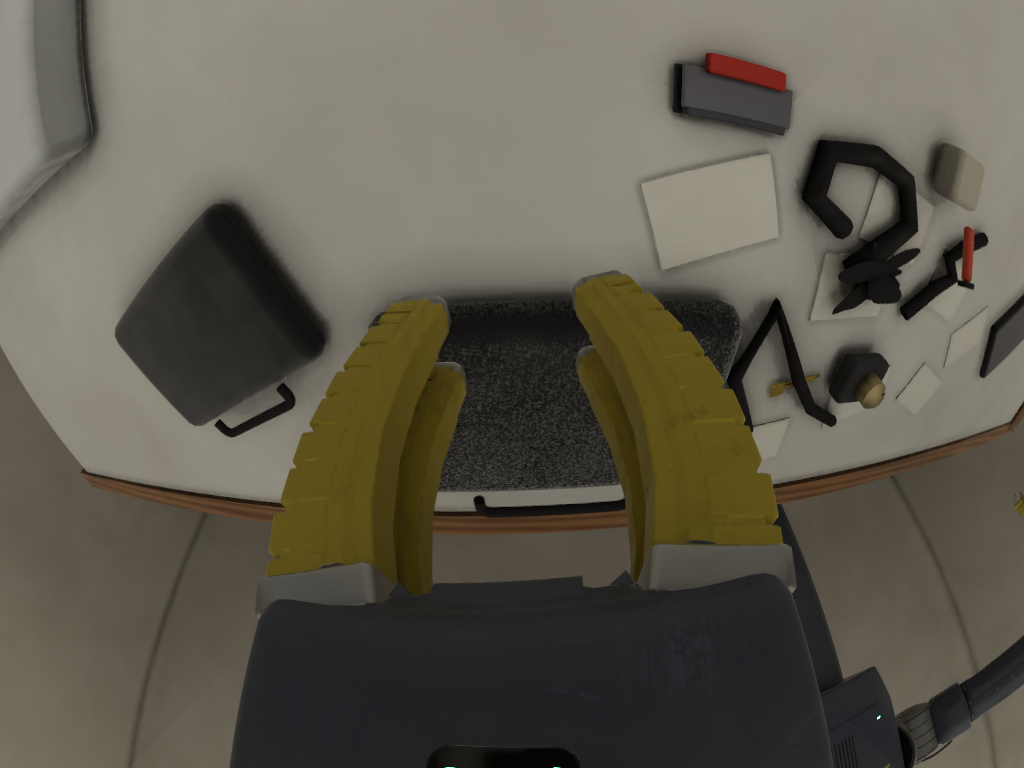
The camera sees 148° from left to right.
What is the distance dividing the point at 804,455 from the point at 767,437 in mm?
111

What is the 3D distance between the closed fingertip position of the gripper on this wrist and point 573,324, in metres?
0.134

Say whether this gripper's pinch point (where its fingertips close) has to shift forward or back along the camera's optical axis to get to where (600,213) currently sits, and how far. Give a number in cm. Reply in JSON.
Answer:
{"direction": "forward", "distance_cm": 11.1}

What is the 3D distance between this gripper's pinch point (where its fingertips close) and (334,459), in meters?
0.083

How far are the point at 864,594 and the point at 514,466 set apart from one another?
212.6 centimetres

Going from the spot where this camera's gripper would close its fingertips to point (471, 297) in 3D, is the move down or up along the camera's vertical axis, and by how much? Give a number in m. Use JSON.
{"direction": "up", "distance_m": 0.051}

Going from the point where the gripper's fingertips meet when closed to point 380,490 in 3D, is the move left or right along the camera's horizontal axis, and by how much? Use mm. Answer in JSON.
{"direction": "left", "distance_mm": 29}

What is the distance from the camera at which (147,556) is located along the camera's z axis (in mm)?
1230

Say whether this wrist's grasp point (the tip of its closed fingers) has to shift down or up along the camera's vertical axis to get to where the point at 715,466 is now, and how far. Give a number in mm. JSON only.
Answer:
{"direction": "down", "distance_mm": 31}

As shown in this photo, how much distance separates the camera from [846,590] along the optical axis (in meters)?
1.238

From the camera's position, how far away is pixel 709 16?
0.156m

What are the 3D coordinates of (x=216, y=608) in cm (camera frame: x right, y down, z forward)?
(-142.8, 108.5, 132.5)

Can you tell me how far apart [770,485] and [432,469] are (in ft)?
0.313

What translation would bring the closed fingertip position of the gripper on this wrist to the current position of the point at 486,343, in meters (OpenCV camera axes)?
(-0.019, -0.013, 0.129)

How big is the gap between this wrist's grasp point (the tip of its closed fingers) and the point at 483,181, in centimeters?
15.5

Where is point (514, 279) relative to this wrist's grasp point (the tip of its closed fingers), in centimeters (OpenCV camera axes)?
(0.0, -6.3, 14.5)

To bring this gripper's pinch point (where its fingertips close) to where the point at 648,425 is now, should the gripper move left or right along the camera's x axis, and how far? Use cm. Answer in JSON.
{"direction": "right", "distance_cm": 2.7}

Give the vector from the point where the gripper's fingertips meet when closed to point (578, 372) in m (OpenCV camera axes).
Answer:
(0.024, 0.011, 0.007)

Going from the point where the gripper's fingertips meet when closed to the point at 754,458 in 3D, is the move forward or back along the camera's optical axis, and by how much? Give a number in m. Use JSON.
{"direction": "back", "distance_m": 0.080}

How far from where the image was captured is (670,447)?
0.073 meters
